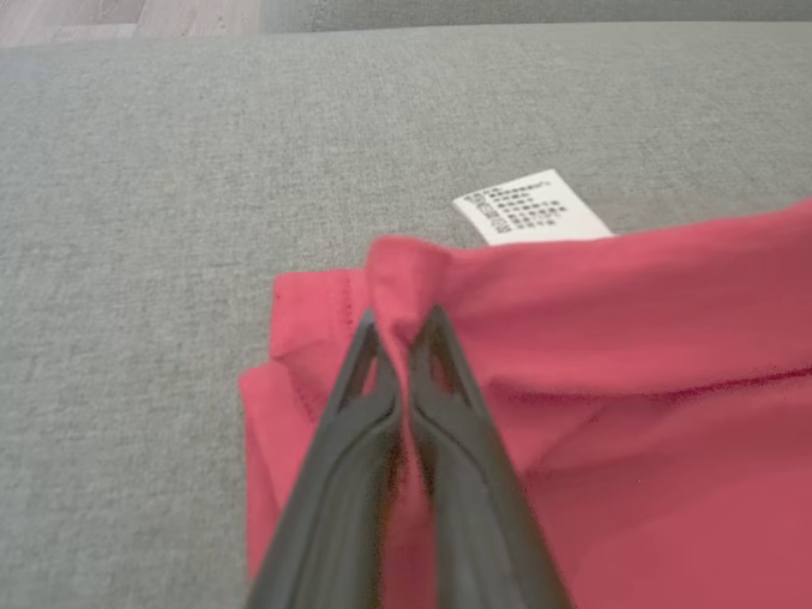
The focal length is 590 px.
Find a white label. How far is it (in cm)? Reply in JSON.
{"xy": [534, 207], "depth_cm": 18.3}
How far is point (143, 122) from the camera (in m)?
0.22
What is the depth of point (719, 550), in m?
0.12
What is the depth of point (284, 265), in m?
0.17
